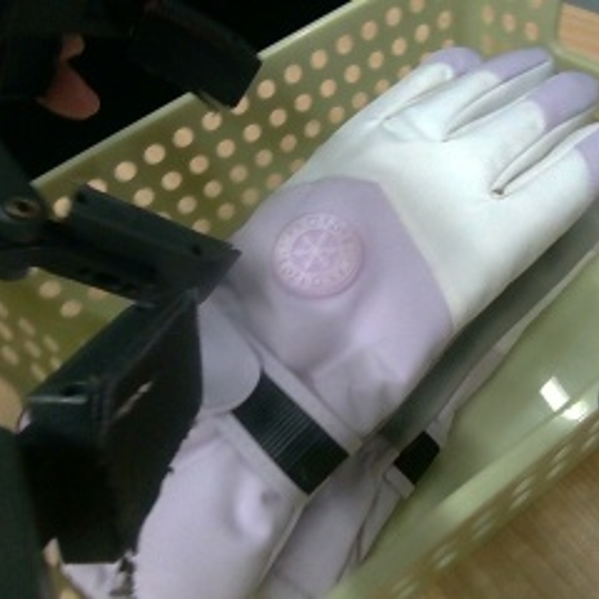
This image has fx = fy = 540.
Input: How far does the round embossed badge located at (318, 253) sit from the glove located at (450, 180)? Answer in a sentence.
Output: The straight-line distance between the glove located at (450, 180) and the round embossed badge located at (318, 253) is 5.1cm.
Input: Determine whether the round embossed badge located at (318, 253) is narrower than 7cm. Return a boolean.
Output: true
